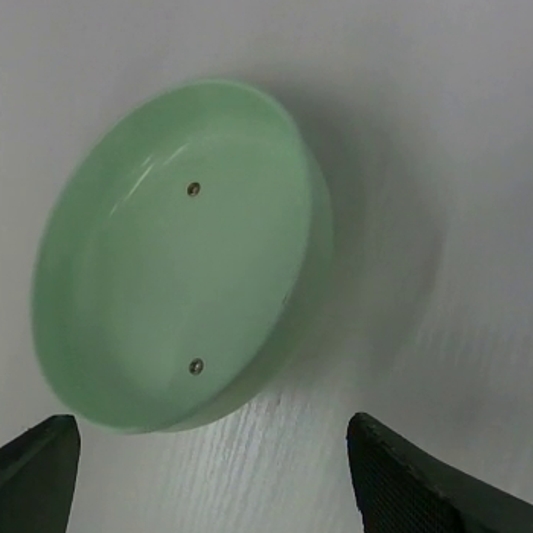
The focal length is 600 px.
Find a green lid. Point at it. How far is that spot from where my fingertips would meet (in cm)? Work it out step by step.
Where the fingertips would meet: pixel (207, 429), depth ≈ 14.9 cm
Green lid: pixel (185, 259), depth ≈ 21.2 cm
Forward = object depth − fingertip depth = 21.2 − 14.9 = 6.3 cm
Right of the fingertips ≈ -0.8 cm
Down from the fingertips ≈ -5.2 cm
Total distance = √(forward² + right² + down²) = √(6.3² + (-0.8)² + (-5.2)²) = 8.2 cm
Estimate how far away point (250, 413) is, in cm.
21.4
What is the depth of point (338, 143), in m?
0.19
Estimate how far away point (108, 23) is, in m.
0.23
